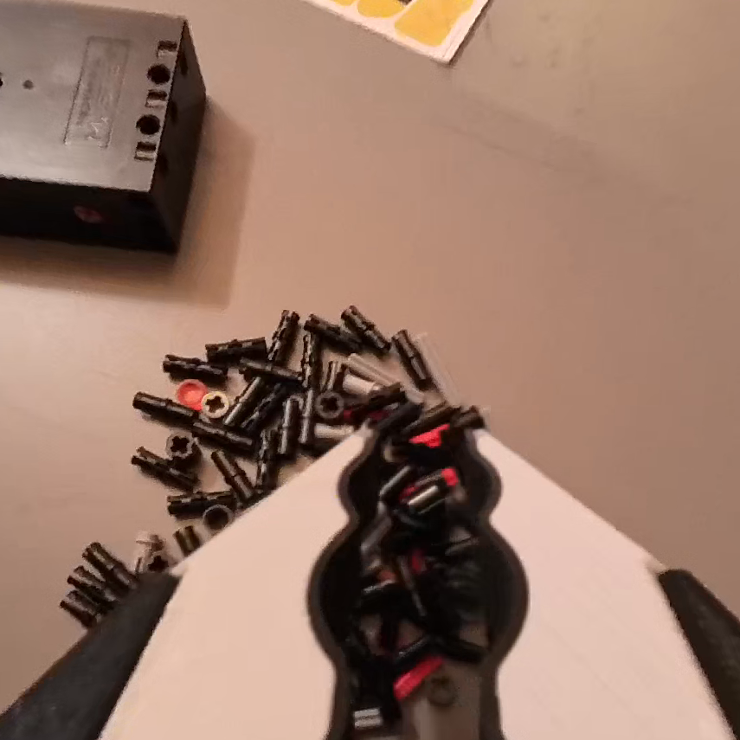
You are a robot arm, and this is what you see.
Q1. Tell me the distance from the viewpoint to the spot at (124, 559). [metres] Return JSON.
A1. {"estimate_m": 0.173}

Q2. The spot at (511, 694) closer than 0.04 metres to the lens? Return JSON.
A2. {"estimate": false}

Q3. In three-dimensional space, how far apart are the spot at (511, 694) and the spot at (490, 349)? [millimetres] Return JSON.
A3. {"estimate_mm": 136}

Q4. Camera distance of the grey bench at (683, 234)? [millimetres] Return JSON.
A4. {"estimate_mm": 217}

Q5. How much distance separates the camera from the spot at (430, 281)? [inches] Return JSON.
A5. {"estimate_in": 8.2}

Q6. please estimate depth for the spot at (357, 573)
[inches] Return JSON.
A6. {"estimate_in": 4.0}

